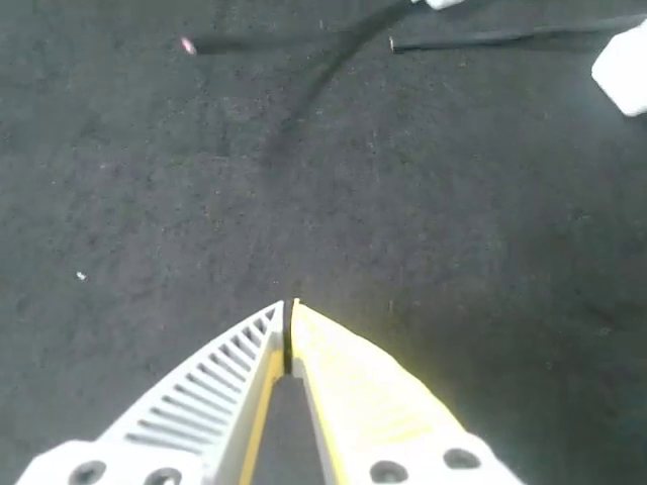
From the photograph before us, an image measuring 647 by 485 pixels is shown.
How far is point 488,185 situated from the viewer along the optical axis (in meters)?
0.192

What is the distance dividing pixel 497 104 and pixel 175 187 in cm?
14.8

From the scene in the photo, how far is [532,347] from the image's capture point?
168 mm

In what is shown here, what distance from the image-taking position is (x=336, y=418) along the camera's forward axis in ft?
0.276

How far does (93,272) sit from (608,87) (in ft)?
0.758

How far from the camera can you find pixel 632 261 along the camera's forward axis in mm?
177

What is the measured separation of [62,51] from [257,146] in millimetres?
121

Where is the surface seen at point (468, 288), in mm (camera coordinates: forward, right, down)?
(177, 60, 20)

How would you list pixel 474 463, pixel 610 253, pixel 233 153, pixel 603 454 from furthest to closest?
pixel 233 153 → pixel 610 253 → pixel 603 454 → pixel 474 463

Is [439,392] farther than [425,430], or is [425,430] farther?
[439,392]

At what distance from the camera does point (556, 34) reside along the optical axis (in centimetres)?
21.9

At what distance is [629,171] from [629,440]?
0.347ft

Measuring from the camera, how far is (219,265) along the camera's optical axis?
18.7cm

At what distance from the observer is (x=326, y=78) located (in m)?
0.219

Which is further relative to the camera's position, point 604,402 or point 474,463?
point 604,402

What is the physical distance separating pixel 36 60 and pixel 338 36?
0.155 meters

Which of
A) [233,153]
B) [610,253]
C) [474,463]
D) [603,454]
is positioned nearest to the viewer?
[474,463]

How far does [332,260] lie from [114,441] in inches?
4.67

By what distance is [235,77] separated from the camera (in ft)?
0.731

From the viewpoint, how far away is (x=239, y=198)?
0.649 feet

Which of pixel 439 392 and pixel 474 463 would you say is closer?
pixel 474 463

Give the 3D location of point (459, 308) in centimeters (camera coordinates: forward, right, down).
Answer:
(17.4, 5.6, 2.7)

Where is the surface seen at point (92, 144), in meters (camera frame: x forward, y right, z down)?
(0.214, -0.102, -0.042)
